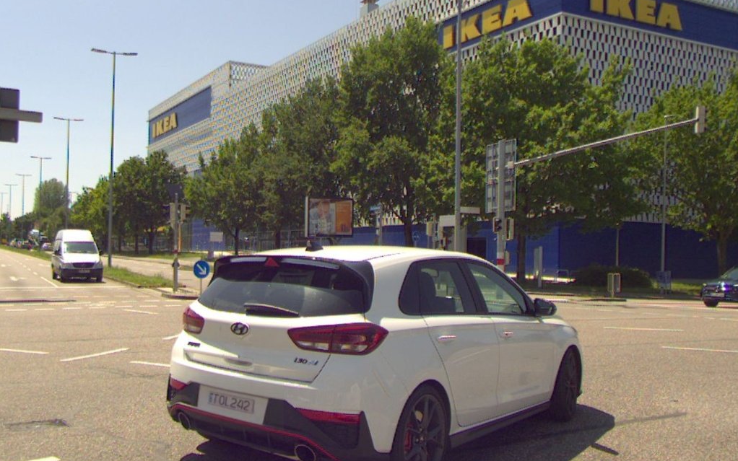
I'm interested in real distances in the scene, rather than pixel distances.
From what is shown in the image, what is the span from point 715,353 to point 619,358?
1814 millimetres

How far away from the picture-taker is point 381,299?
14.4ft

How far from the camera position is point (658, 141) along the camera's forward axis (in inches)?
1803

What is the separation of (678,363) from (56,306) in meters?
12.8

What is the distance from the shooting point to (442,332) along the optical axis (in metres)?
4.70

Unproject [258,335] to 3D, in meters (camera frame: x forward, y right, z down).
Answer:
(3.70, -0.58, 0.53)

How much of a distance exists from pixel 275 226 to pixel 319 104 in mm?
18014

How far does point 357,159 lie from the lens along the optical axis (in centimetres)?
5506

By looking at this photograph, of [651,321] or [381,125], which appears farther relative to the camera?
[381,125]

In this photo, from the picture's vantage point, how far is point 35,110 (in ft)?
72.9

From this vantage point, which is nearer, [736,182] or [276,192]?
[736,182]

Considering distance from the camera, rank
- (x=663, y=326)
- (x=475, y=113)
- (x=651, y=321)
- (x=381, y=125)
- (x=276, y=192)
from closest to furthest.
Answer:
1. (x=663, y=326)
2. (x=651, y=321)
3. (x=475, y=113)
4. (x=381, y=125)
5. (x=276, y=192)

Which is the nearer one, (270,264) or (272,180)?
(270,264)

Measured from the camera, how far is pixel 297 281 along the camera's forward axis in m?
3.88

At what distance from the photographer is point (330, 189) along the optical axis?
214 feet

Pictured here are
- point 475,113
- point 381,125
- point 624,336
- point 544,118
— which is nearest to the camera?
point 624,336

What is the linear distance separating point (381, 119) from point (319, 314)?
55.2 meters

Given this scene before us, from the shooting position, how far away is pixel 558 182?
43.0 m

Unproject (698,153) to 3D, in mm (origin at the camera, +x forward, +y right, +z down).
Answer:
(46032, 19092, -4368)

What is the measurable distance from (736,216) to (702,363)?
40579mm

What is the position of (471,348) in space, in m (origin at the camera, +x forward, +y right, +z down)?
(4.98, 0.67, 0.77)

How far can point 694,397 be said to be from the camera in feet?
25.3

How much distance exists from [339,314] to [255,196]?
69.9 meters
